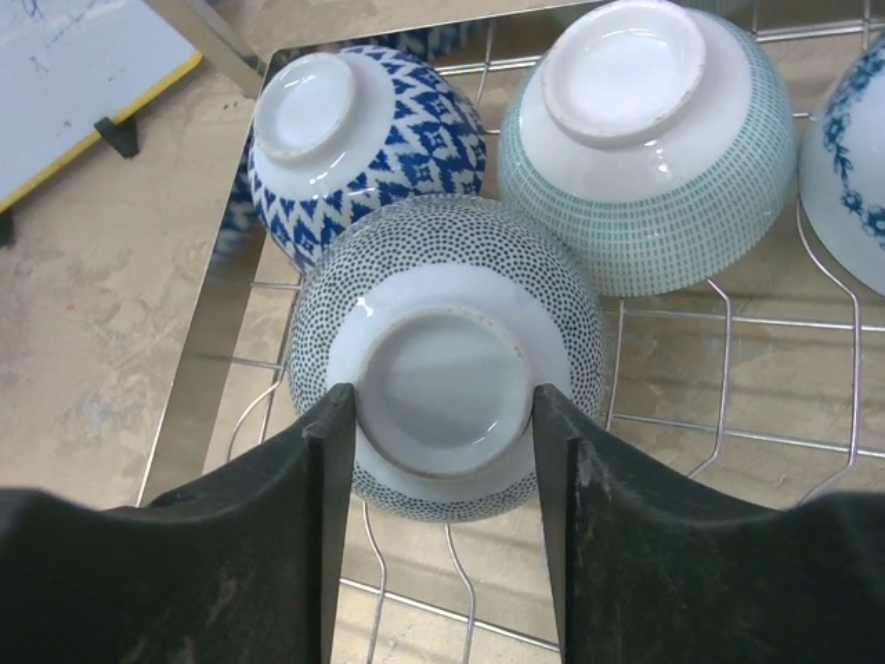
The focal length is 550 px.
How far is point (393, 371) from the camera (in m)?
0.145
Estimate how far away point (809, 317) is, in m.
0.225
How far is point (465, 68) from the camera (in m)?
0.271
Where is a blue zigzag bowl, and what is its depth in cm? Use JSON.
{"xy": [403, 137], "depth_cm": 21.4}
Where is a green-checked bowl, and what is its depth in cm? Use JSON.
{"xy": [692, 180], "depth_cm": 16.7}
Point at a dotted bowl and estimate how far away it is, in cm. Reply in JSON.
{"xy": [414, 248], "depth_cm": 15.8}
